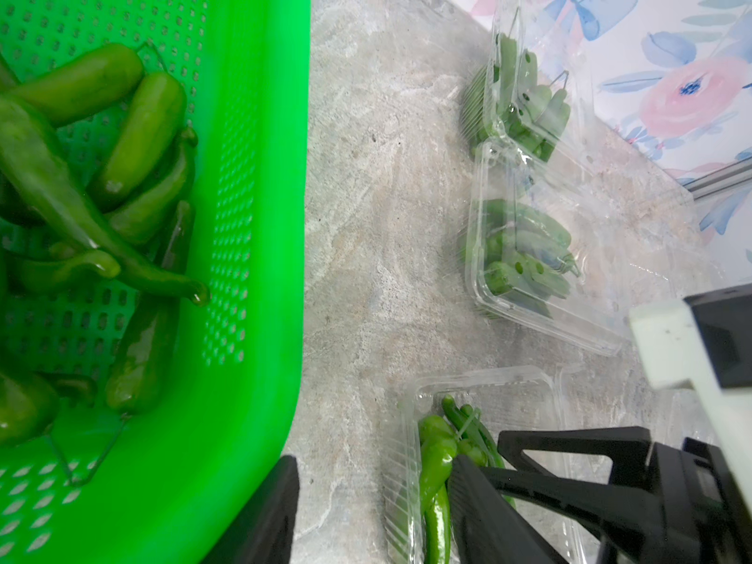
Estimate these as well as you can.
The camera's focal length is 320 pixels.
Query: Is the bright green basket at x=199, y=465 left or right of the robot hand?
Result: left
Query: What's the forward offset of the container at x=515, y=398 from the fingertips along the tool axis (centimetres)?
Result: 14.6
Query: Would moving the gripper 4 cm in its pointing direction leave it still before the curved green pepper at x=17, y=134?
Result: yes
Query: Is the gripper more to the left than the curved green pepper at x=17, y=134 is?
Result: no
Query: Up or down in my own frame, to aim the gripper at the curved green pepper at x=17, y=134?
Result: up
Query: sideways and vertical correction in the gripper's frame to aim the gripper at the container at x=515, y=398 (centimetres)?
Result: right: 12.5; down: 12.1
